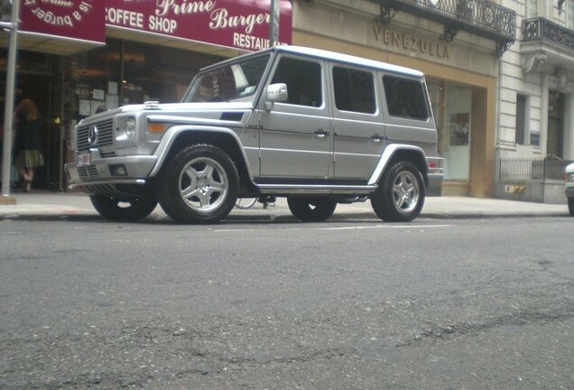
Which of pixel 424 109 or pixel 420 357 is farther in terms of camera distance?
pixel 424 109

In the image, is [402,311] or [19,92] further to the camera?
[19,92]

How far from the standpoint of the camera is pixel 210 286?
448 centimetres

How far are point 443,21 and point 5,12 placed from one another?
13325 mm

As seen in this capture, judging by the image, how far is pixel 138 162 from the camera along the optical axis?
301 inches

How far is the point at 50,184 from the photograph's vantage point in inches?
545

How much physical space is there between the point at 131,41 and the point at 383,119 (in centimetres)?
666

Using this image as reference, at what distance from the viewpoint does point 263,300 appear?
4.22 meters

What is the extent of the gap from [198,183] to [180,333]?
4713 millimetres

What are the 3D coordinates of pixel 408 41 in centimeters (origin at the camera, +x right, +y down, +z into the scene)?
(354, -448, 1986)

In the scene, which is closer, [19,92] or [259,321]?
[259,321]

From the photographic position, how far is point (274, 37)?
12.4m

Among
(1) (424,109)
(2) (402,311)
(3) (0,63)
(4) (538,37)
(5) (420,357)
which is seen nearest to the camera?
(5) (420,357)

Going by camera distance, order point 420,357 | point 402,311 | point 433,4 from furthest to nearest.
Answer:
1. point 433,4
2. point 402,311
3. point 420,357

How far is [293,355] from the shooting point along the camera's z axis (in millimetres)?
3289

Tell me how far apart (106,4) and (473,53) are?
13781 millimetres

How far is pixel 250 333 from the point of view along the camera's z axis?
3547mm

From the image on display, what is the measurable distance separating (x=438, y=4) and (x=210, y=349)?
1899 cm

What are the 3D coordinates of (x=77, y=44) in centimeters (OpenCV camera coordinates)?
(-381, -273, 1237)

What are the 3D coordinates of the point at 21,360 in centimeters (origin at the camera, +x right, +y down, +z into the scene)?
(-116, 72, 298)

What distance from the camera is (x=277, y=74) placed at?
343 inches

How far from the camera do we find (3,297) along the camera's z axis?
3.93 meters

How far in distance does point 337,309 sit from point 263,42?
38.1ft
